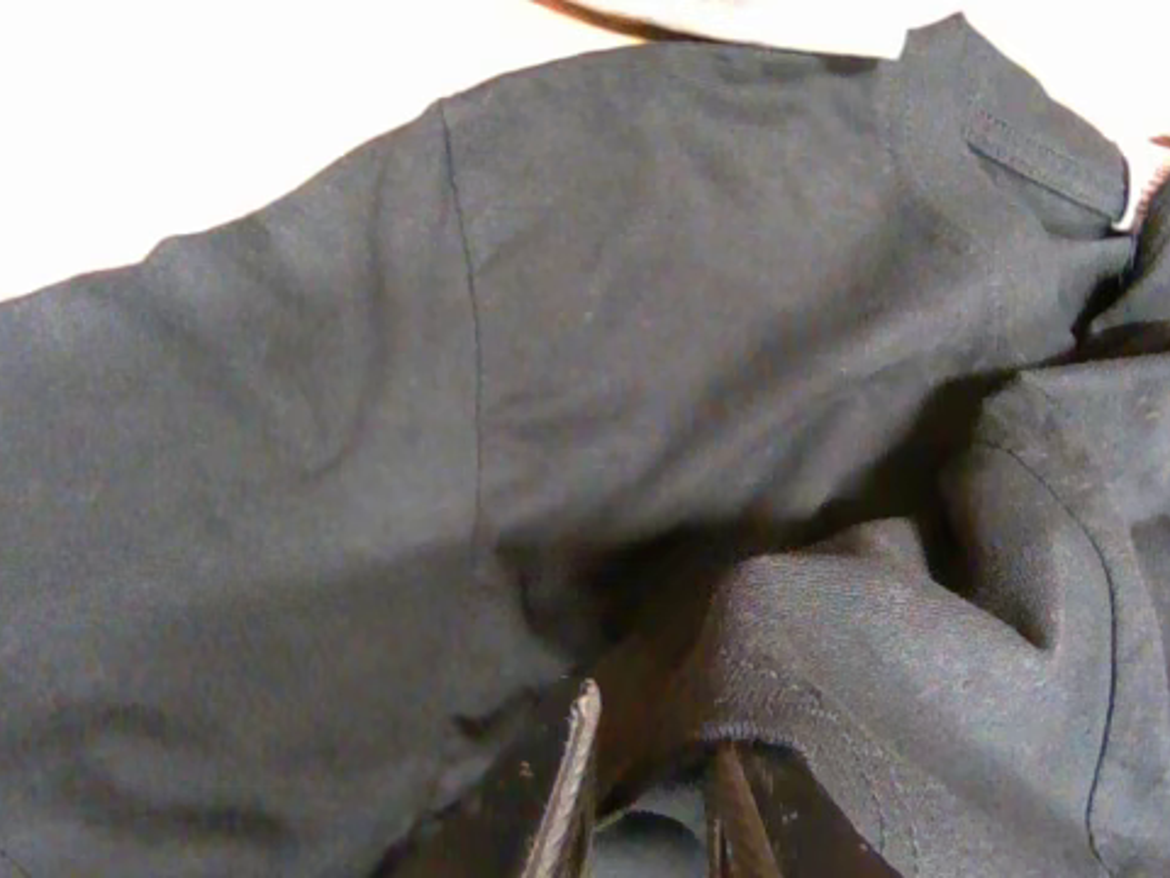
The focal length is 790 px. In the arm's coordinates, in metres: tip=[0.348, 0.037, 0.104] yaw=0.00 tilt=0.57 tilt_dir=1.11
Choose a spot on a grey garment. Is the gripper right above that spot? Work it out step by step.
Grey garment: pixel (717, 293)
Where the gripper would land: (534, 590)
Gap right in the picture: about 0.049 m
Gap up in the picture: about 0.081 m
Picture right, in the arm's axes = (cos(yaw), sin(yaw)) = (cos(0.00), sin(0.00)) = (1.000, 0.000)
Picture up, in the arm's axes = (-sin(yaw), cos(yaw)) = (0.000, 1.000)
Move = gap right * picture right + gap up * picture up = 0.049 * (1.000, 0.000) + 0.081 * (0.000, 1.000) = (0.049, 0.081) m
New position = tip + move = (0.348, 0.037) + (0.049, 0.081) = (0.397, 0.118) m
Length of the move = sqrt(0.049^2 + 0.081^2) = 0.095 m
Lined up (within 0.02 m)? 0.095 >= 0.02, so no
